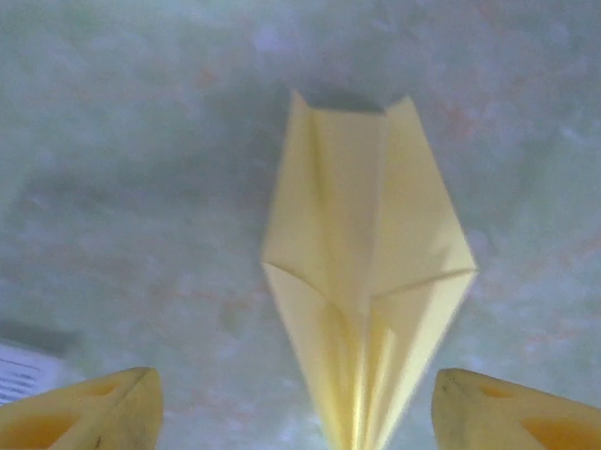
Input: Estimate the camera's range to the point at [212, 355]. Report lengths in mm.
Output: 231 mm
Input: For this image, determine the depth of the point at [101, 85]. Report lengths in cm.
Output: 23.9 cm
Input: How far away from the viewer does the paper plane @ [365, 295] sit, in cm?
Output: 22.6 cm
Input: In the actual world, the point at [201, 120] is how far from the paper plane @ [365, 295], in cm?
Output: 12.9 cm
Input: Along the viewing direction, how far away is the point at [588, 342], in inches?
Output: 9.9 in
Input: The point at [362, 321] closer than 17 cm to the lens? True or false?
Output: false
